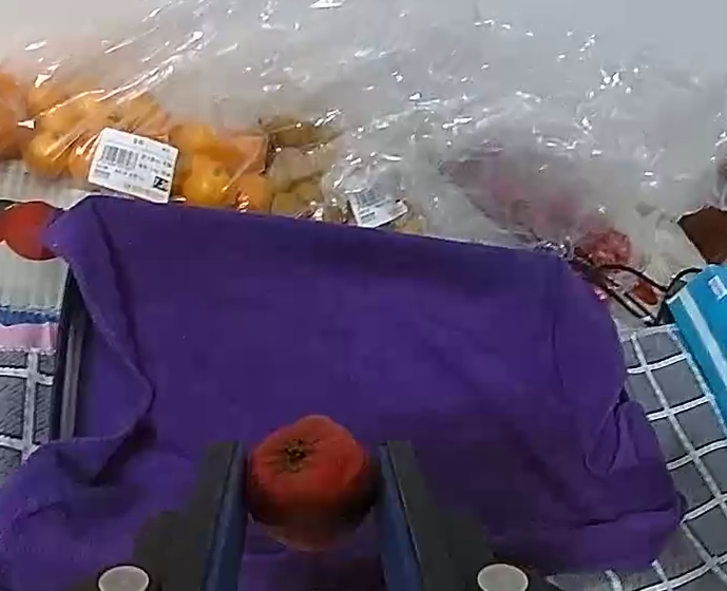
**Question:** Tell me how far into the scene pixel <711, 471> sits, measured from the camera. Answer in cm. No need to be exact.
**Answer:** approximately 39 cm

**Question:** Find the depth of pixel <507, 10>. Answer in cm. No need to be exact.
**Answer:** approximately 48 cm

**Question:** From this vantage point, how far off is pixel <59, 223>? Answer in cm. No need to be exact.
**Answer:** approximately 32 cm

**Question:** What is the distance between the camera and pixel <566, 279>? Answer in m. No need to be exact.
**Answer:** approximately 0.44 m

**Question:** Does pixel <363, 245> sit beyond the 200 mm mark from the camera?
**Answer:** yes

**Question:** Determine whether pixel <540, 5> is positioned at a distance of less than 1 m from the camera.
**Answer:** yes

